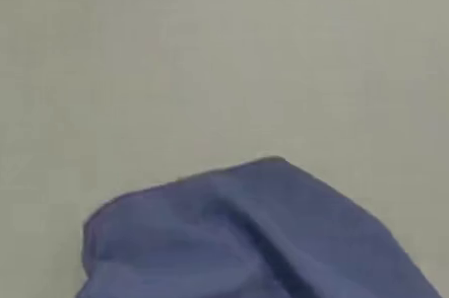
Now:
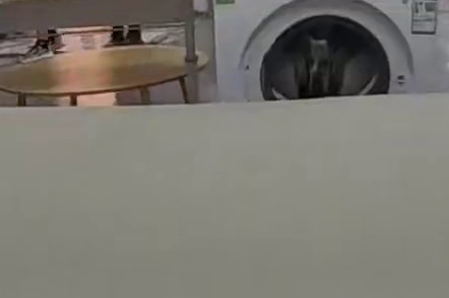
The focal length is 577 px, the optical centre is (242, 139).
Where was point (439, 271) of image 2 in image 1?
[370, 114]
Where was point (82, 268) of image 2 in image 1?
out of view
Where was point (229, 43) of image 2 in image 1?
out of view
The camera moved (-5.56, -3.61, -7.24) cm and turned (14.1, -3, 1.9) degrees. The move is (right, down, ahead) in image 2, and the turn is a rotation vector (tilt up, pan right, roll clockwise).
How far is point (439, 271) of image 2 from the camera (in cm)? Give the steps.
Same point in image 1: (370, 114)
Lens distortion: too large to triangulate
Depth ≈ 48.7 cm
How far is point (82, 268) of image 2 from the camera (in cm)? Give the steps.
Same point in image 1: out of view, so can't triangulate
Depth ≈ 51.4 cm
